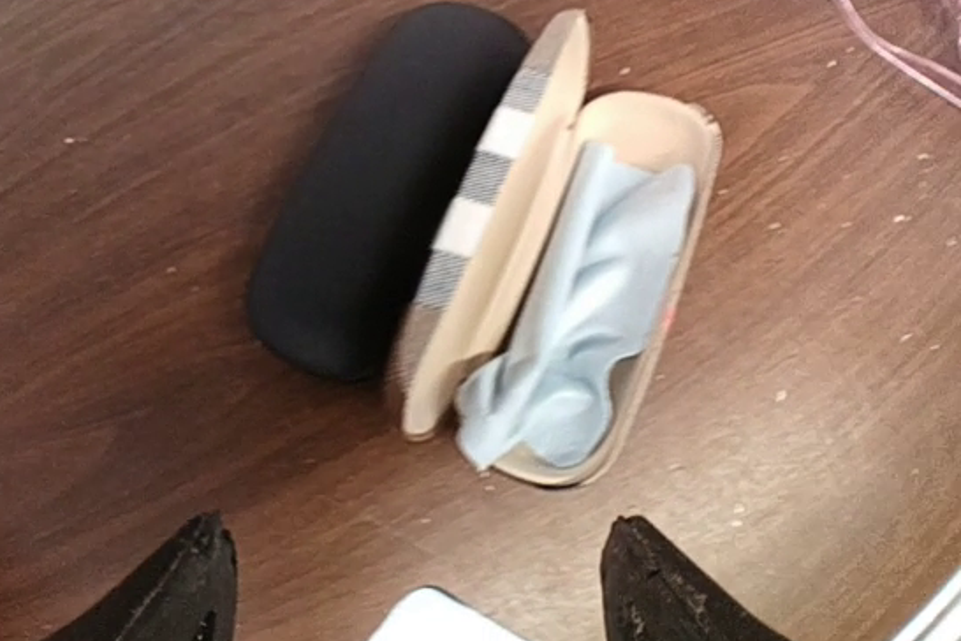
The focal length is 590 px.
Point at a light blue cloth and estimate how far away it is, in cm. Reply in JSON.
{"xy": [595, 302], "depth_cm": 21.2}
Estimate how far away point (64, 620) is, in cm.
19.6
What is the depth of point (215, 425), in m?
0.219
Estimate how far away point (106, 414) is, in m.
0.220
